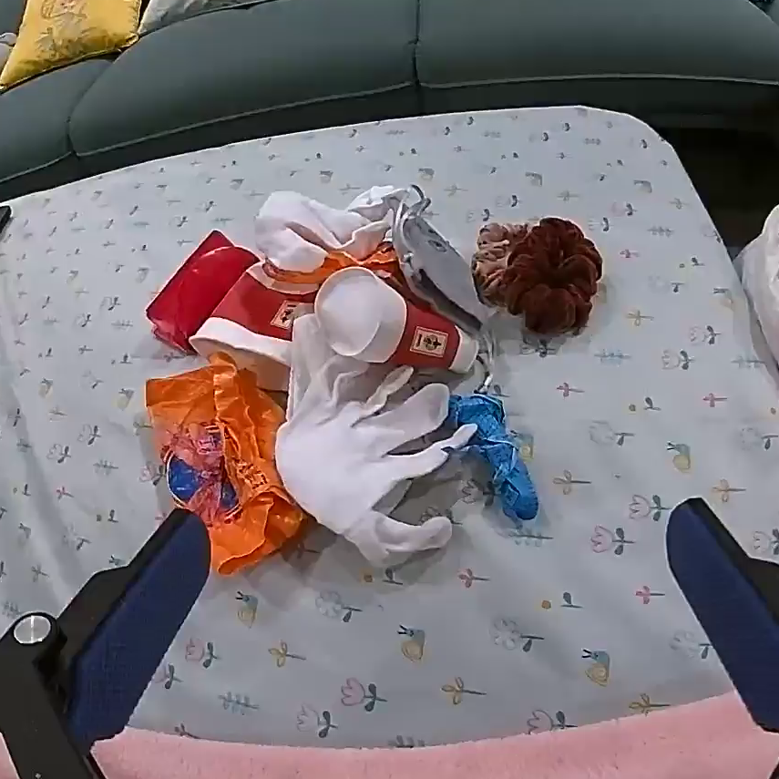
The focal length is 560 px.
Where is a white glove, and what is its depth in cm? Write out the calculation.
Location: (338, 435)
Opposite edges: (322, 524), (406, 367)
Apparent size = √((406 − 322)² + (524 − 367)²) = 178 px
True size ≈ 9.9 cm
Distance from the camera = focal length × true size / apparent size = 560 × 9.9 / 178 = 31.1 cm
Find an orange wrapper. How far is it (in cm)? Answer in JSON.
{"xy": [221, 394], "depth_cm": 34.0}
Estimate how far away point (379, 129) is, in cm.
55.0
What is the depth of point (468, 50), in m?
0.831
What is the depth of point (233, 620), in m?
0.278
